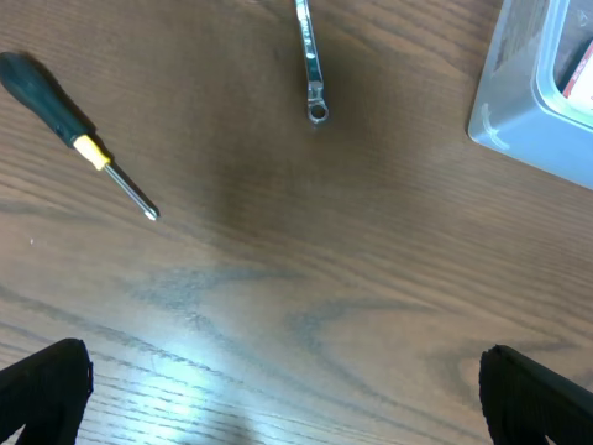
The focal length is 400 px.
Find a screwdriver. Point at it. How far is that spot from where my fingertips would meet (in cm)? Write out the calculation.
Where the fingertips would meet: at (282, 364), depth ≈ 9.5 cm
Screwdriver: at (35, 90), depth ≈ 26.3 cm
Ahead = object depth − fingertip depth = 26.3 − 9.5 = 16.8 cm
Right of the fingertips ≈ -16.6 cm
Down from the fingertips ≈ -12.1 cm
Distance = √(ahead² + right² + down²) = √(16.8² + (-16.6)² + (-12.1)²) = 26.5 cm
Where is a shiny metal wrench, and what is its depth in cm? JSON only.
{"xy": [318, 109], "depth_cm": 29.9}
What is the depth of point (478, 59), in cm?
32.1
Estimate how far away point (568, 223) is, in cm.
31.6
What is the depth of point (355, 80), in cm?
30.7
